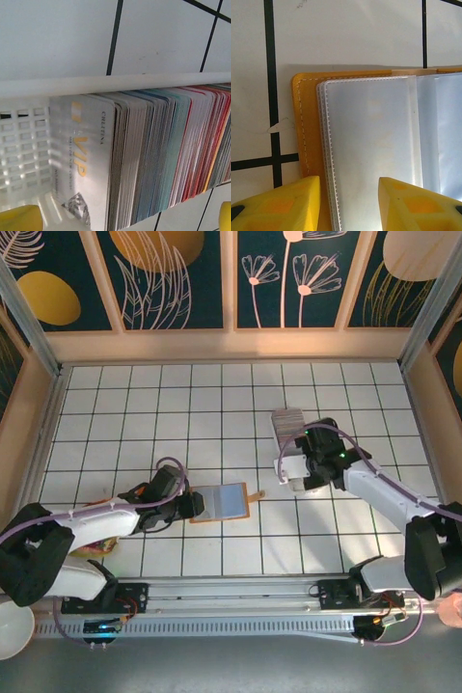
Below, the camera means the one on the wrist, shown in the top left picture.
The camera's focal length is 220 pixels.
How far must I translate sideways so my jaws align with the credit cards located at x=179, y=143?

From here, 3.3 cm right.

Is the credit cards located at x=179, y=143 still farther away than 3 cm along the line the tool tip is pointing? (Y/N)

Y.

